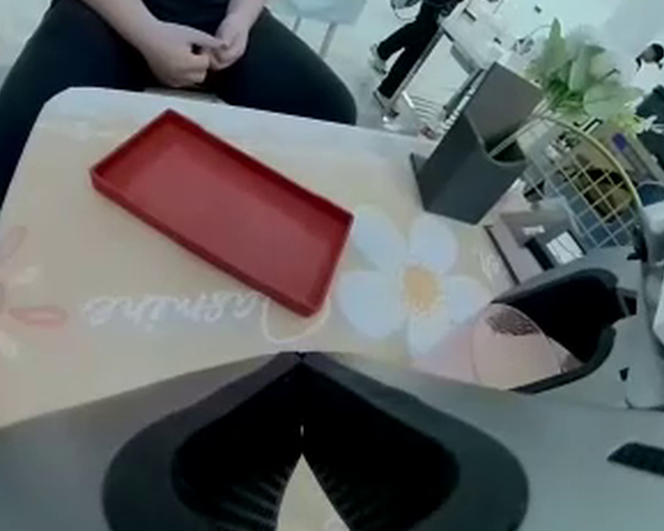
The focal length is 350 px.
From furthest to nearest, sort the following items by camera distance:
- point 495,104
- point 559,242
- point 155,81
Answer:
point 155,81
point 559,242
point 495,104

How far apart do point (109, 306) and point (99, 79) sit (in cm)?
39.2

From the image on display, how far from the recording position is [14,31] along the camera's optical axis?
1.124 meters

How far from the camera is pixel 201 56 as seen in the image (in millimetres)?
457

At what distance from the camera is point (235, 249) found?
0.256 metres

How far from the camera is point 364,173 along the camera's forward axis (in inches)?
14.43

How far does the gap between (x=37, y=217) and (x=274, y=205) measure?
7.28 inches

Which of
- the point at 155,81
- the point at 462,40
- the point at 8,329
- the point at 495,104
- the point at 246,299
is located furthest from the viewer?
the point at 462,40

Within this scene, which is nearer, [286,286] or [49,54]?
[286,286]

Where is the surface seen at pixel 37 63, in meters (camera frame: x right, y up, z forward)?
(-0.401, 0.257, 0.320)

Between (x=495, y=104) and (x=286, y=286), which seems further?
(x=495, y=104)

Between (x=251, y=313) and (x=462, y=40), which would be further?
(x=462, y=40)

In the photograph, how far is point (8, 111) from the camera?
0.306 metres

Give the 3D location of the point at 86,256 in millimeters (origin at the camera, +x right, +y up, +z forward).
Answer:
(-164, 0, 202)

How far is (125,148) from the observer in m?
0.235

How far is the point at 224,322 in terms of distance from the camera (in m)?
0.231

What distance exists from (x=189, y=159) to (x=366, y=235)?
0.175 meters

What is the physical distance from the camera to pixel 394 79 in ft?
6.787

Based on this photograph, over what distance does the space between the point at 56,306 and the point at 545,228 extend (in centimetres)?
49.4

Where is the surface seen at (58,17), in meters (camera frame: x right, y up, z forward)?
(-0.415, 0.357, 0.340)

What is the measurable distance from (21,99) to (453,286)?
567 mm

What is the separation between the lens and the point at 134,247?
0.728 feet

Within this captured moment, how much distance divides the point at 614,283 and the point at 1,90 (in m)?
0.664
